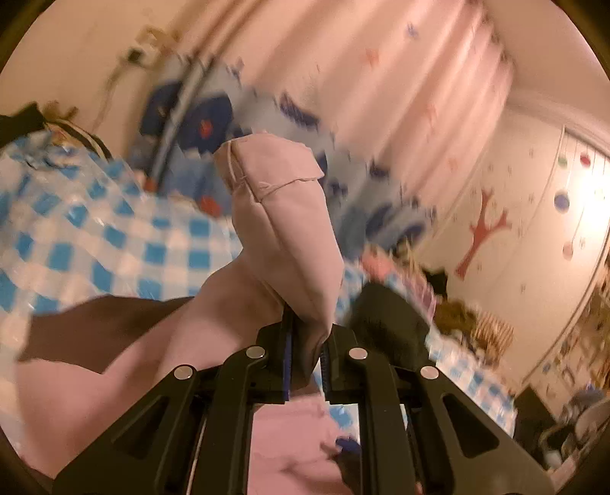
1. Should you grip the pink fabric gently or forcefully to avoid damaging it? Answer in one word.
Gently
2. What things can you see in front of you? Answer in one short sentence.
I can see a pink garment, a blue and white checked cloth, a patterned curtain, a pile of clothes and a wall with a red tree design.
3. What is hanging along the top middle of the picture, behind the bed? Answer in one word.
Curtain
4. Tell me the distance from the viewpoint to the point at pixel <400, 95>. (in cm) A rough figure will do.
77 centimetres
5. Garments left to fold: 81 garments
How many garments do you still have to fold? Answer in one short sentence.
I still have 81 garments left to fold.
